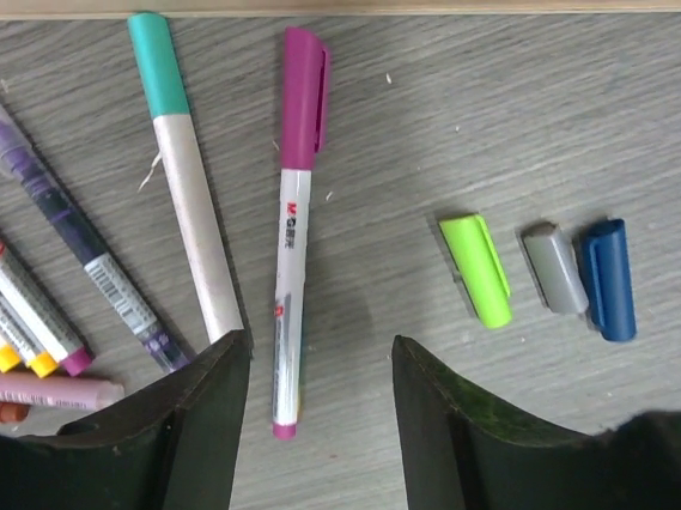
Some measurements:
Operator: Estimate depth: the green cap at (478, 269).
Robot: Depth: 157 millimetres.
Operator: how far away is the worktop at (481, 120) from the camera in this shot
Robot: Depth: 154 millimetres.
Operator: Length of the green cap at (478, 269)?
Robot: Roughly 41 millimetres.
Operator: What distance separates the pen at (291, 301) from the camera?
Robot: 162 millimetres, roughly.
